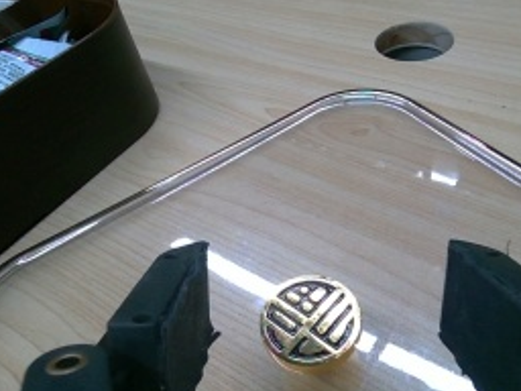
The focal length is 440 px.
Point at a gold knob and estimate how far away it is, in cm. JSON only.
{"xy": [312, 324], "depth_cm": 14.0}
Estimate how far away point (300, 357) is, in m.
0.134
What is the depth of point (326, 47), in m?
0.301
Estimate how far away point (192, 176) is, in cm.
23.8
